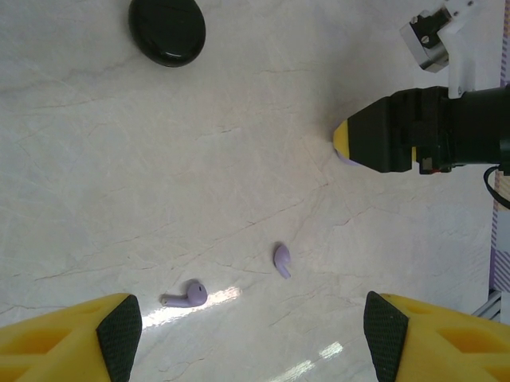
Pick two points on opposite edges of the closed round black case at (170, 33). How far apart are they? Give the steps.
Physical size ≈ 4.7 cm
Endpoints: (131, 33), (205, 33)
Size in pixels = 205 − 131 = 74 px
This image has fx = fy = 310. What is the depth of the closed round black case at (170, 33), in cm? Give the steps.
Distance = focal length × physical size / size in pixels = 310 × 4.7 / 74 = 19.7 cm
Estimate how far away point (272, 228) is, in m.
0.28
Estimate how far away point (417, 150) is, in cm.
25.0
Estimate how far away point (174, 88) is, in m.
0.22
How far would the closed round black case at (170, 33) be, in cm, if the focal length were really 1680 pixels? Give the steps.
Distance = focal length × physical size / size in pixels = 1680 × 4.7 / 74 = 106.7 cm
